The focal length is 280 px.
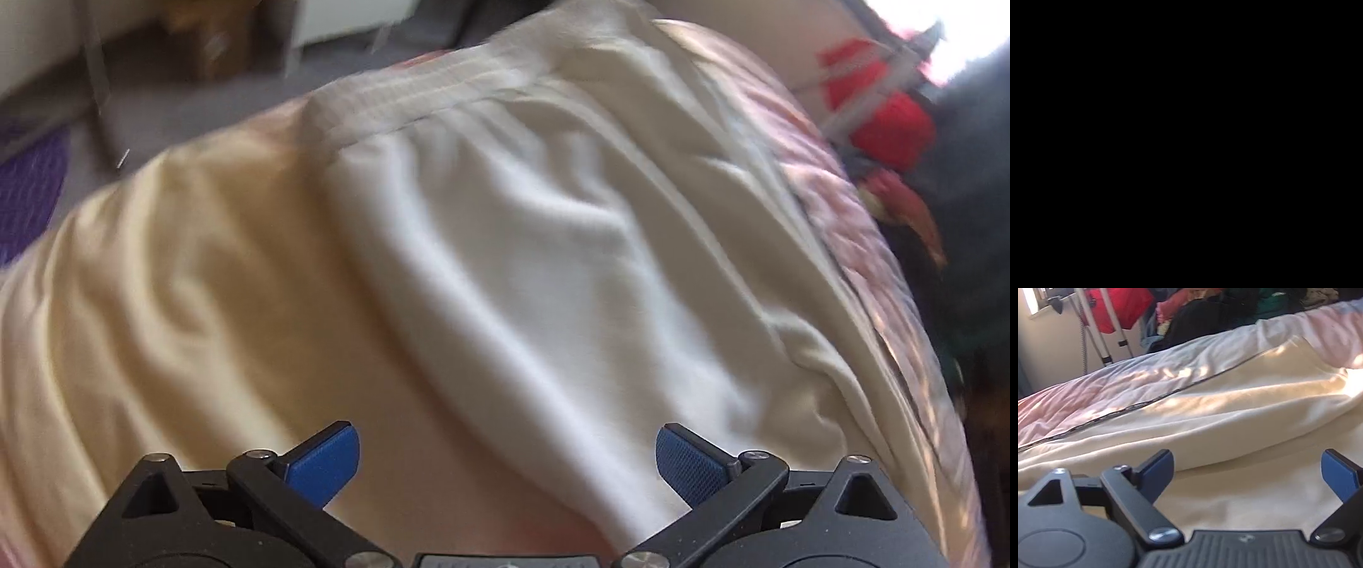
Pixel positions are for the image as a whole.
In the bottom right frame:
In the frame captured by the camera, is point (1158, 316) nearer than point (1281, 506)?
No

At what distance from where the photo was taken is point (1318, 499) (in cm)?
25.4

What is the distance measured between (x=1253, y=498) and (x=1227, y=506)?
0.029 metres

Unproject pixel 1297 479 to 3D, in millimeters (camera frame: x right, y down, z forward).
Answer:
(112, 58, 286)

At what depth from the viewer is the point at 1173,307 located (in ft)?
4.389

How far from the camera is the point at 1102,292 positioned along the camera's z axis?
1192 mm

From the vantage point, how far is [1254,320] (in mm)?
1105

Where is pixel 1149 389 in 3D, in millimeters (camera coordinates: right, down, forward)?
(-84, -74, 564)

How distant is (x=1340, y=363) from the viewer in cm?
42.6

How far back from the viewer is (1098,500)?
0.311 ft

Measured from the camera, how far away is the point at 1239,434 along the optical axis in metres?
0.329

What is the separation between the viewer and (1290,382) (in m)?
0.438

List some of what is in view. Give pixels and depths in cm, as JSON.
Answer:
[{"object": "stand", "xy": [1105, 295], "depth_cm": 120.3}]

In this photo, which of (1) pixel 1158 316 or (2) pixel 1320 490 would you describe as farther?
(1) pixel 1158 316

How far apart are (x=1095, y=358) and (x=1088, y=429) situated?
1.415 metres

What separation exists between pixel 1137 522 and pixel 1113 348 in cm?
138.7

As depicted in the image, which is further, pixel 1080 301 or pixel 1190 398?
pixel 1080 301

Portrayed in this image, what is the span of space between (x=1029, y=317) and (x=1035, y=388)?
1.697 ft
